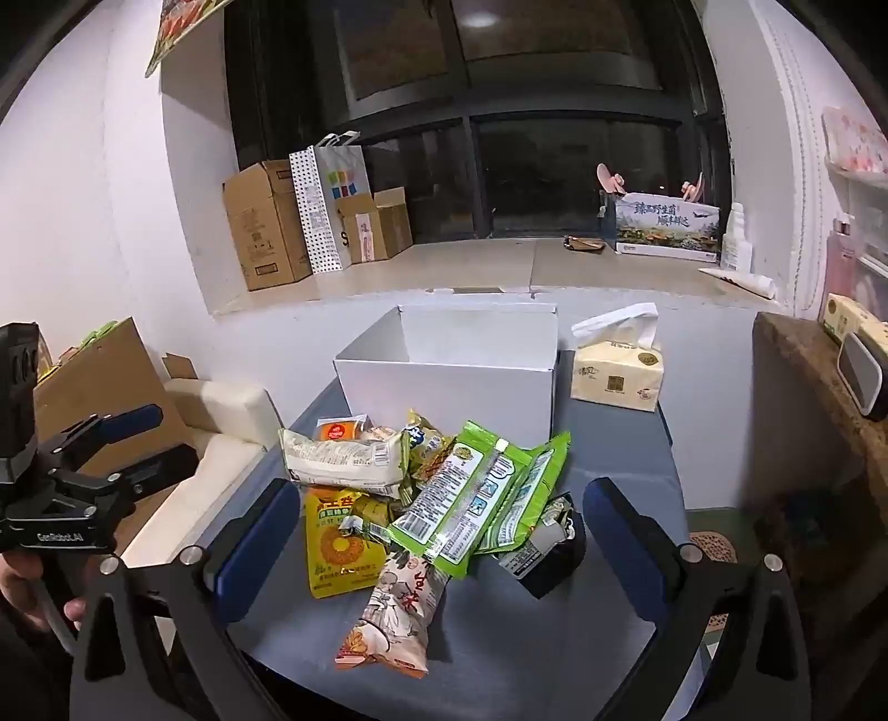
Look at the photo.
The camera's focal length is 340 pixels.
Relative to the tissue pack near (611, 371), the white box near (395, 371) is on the left in the image.
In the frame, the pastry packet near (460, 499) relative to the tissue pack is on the left.
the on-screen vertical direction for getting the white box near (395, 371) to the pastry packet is down
